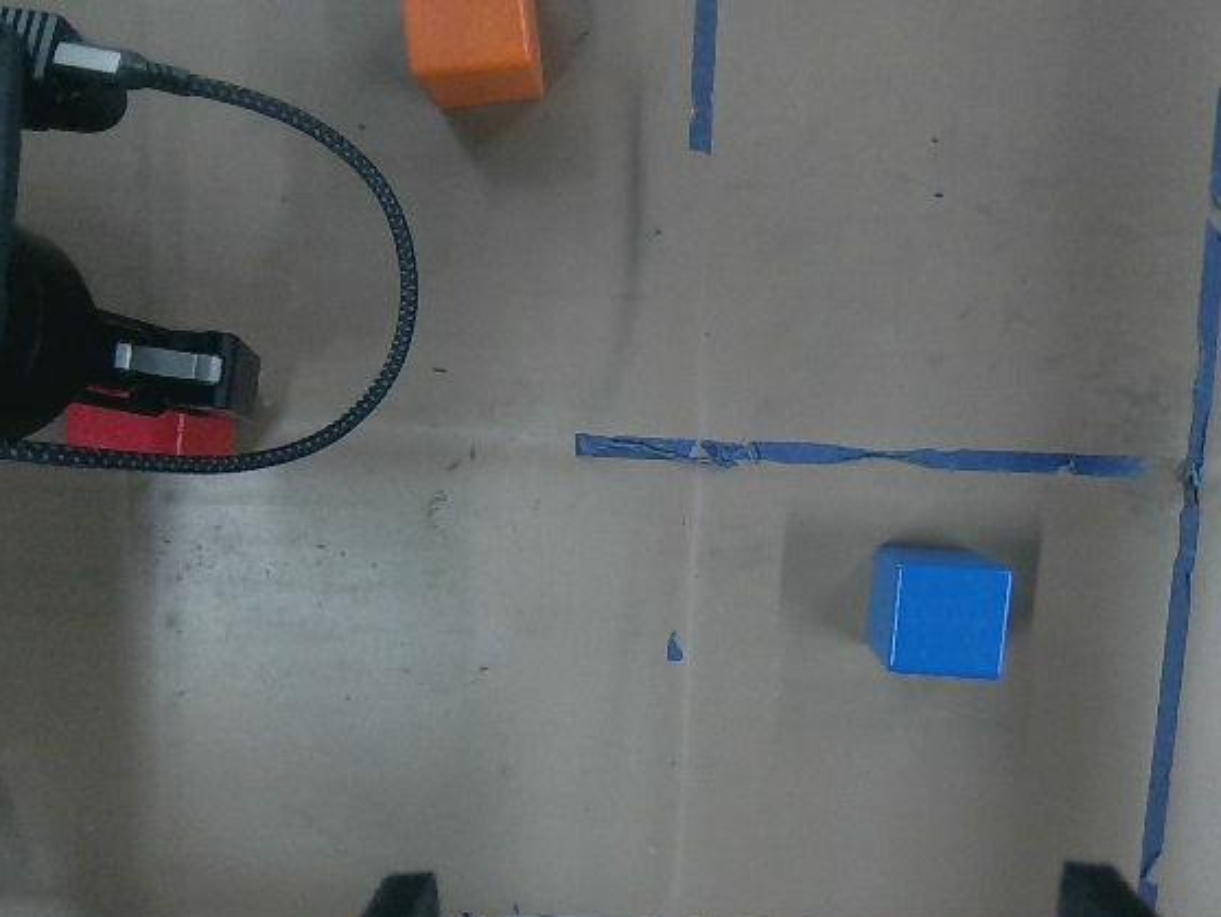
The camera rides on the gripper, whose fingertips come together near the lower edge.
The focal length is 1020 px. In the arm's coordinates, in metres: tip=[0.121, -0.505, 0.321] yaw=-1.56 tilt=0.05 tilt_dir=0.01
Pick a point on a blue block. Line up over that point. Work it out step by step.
Blue block: pixel (937, 622)
Going straight down, the gripper lands at: (695, 606)
Gap right in the image ≈ 0.102 m
Gap up in the image ≈ -0.002 m
Image right, in the arm's axes = (cos(yaw), sin(yaw)) = (cos(-1.56), sin(-1.56)) = (0.011, -1.000)
Image up, in the arm's axes = (-sin(yaw), cos(yaw)) = (1.000, 0.011)
Move = gap right · image right + gap up · image up = 0.102 · (0.011, -1.000) + (-0.002) · (1.000, 0.011) = (-0.001, -0.102) m
Goal = tip + move = (0.121, -0.505) + (-0.001, -0.102) = (0.120, -0.607) m
Length of the move = √((-0.001)² + (-0.102)²) = 0.102 m
Lined up already (within 0.02 m)? 0.102 ≥ 0.02, so no
